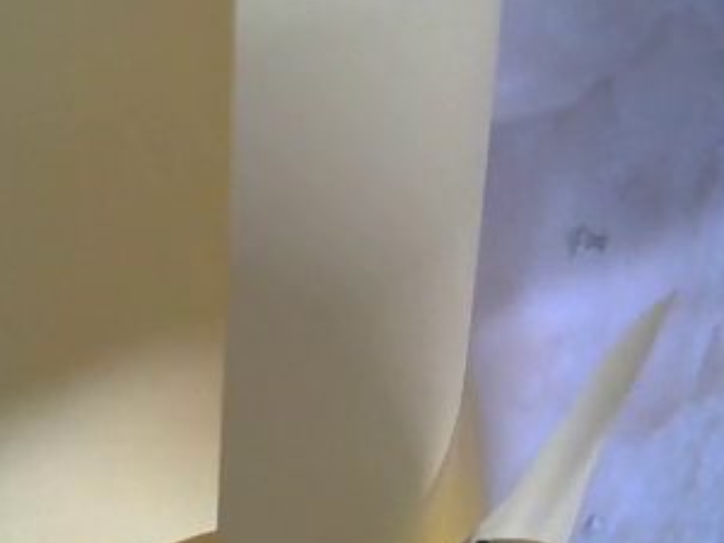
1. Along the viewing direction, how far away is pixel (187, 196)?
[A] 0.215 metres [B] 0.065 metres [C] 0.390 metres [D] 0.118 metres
D
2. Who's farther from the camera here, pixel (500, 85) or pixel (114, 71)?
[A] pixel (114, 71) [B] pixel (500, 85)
B
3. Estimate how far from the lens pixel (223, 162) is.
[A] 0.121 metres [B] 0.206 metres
A
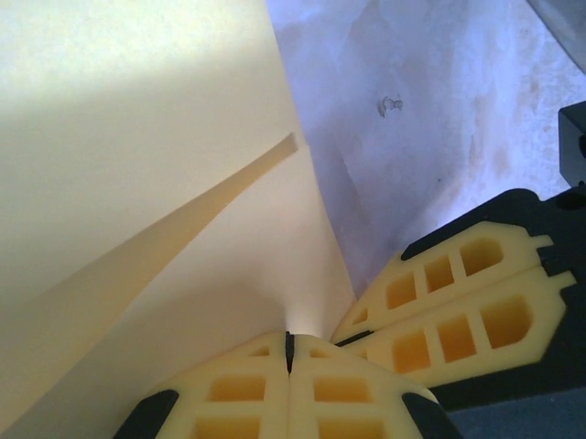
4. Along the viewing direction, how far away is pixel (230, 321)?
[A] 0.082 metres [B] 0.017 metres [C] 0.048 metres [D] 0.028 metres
A
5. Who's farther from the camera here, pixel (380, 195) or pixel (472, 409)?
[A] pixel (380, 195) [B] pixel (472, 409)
A
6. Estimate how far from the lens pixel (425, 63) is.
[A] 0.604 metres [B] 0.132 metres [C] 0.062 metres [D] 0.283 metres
B
